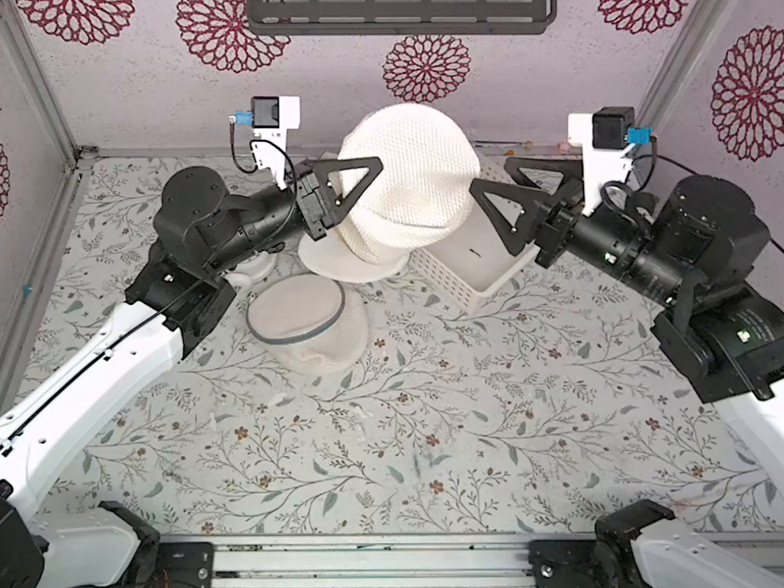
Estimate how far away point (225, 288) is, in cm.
56.0
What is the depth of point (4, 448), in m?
0.43
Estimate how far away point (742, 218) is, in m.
0.44
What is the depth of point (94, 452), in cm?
85.4
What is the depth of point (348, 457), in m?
0.85
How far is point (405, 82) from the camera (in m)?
1.18
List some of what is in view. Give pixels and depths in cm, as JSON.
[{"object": "aluminium base rail", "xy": [438, 578], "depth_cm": 76.4}]
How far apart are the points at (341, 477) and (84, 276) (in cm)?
55.8
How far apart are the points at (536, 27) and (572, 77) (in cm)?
25.9
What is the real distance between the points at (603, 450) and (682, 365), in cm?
46.3
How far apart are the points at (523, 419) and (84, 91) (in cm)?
97.0
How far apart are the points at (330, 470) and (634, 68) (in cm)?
91.8
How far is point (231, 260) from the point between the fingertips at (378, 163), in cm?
18.2
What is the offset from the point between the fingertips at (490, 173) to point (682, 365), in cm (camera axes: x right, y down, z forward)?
11.3, 15.9, -13.8
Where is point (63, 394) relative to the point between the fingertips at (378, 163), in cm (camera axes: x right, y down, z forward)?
-25.9, 19.0, -16.2
